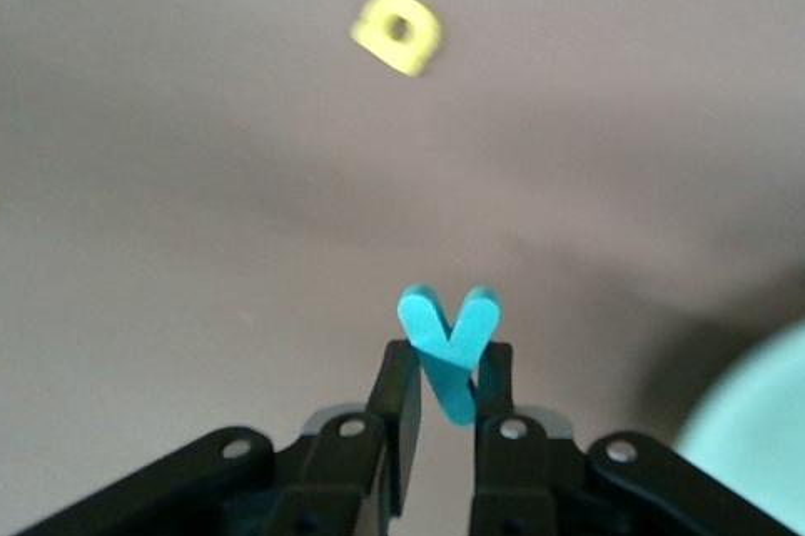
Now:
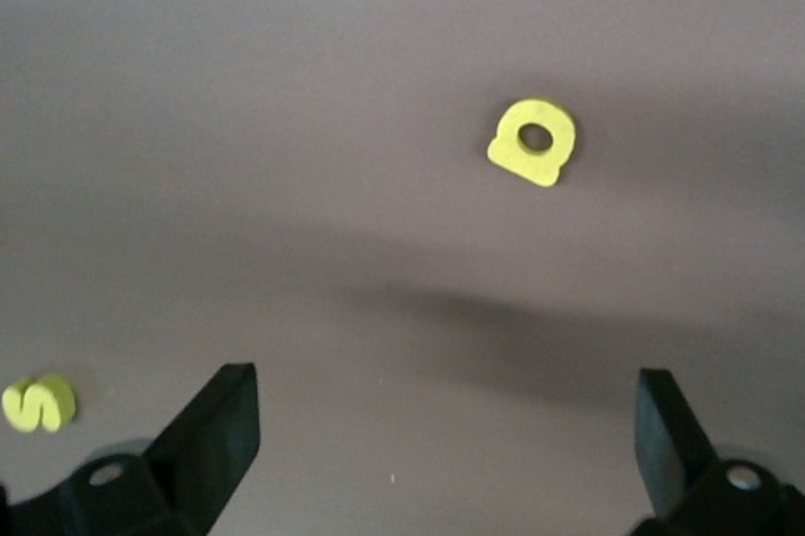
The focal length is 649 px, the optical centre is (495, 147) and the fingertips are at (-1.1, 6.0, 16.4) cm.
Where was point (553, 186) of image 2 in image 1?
[408, 74]
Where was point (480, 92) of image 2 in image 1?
out of view
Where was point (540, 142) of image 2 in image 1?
[403, 33]
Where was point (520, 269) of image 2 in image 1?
[371, 143]
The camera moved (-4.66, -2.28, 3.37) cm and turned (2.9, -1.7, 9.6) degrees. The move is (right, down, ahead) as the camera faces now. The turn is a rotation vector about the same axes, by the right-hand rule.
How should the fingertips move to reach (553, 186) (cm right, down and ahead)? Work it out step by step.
Match in image 1: (408, 74)
Lens distortion: small
With the camera's turn undone = (408, 74) rotated by (-2.9, 1.7, -9.6) degrees = (420, 121)
Disparity in x = 420 - 553 = -133 px
Pixels from centre = 420 - 495 = -75 px
Depth = (focal length * move right - pixels from centre * move ahead) / disparity = (649 * (-4.66) - (-75) * 3.37) / (-133) = (-3024.34 - (-252.75)) / (-133) = -2771.59 / (-133) = 20.8 cm
Right of the camera = (x - centre x) * depth / focal length = (553 - 495) * 20.8 / 649 = 1.9 cm
Down from the camera = (y - centre y) * depth / focal length = (186 - 147) * 20.8 / 649 = 1.2 cm
Offset = (right, down, depth) - fingertips = (1.9, 1.2, 20.8) - (-1.1, 6.0, 16.4) = (3.0, -4.8, 4.4) cm
Between the fingers? no
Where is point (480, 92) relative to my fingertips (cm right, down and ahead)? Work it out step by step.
Match in image 1: out of view, so can't triangulate
Depth by eye ≈ 21.1 cm
Right of the camera = (x - centre x) * depth / focal length = (480 - 495) * 21.1 / 649 = -0.5 cm
Down from the camera = (y - centre y) * depth / focal length = (92 - 147) * 21.1 / 649 = -1.8 cm
Offset = (right, down, depth) - fingertips = (-0.5, -1.8, 21.1) - (-1.1, 6.0, 16.4) = (0.6, -7.8, 4.7) cm
Between the fingers? no
